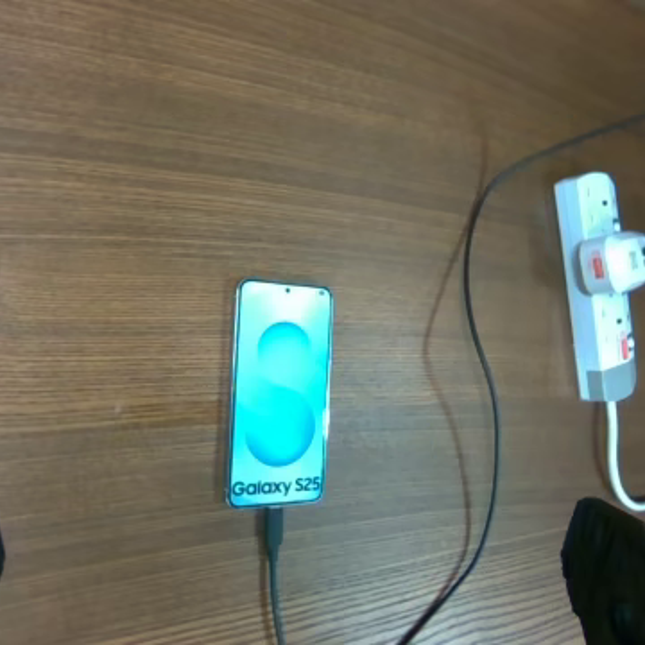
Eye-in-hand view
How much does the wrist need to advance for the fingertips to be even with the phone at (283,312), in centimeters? About 27.7 cm.
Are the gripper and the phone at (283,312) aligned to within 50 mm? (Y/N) N.
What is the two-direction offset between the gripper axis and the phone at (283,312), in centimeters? Left 0.3 cm, down 9.0 cm.
